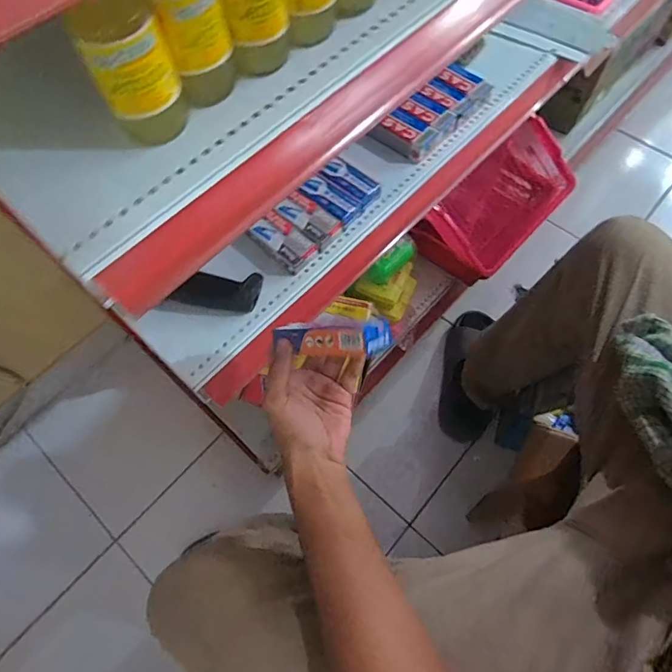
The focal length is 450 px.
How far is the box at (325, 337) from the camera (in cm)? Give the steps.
Edges: (272, 333), (392, 337)
Actual size ≈ 10.4 cm
Apparent size = √((392 − 272)² + (337 − 333)²) = 120 px
Depth = focal length × actual size ÷ apparent size = 450 × 10.4 ÷ 120 = 39.0 cm
